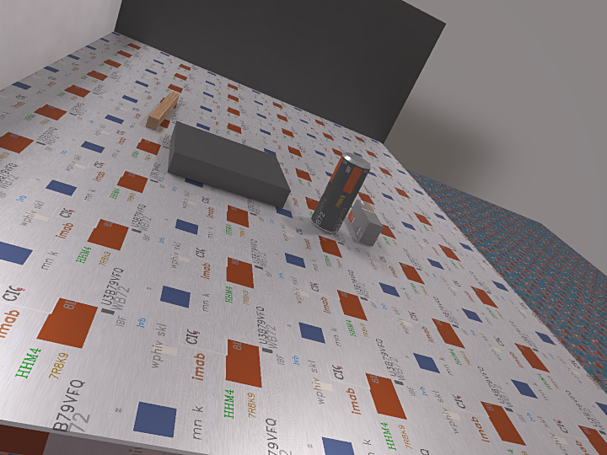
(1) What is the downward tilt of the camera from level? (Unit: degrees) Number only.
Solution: 22
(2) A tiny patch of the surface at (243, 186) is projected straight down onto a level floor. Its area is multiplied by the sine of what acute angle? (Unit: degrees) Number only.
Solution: 0
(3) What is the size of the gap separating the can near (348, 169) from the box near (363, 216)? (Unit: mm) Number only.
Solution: 41
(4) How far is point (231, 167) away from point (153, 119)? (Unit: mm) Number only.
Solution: 214
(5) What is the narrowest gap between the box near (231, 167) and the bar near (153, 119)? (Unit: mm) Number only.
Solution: 33
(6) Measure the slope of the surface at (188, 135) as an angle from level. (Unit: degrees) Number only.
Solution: 0
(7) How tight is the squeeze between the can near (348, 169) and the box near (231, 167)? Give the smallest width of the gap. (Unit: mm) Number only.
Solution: 52
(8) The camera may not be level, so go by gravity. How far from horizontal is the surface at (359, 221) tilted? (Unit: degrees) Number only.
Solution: 90
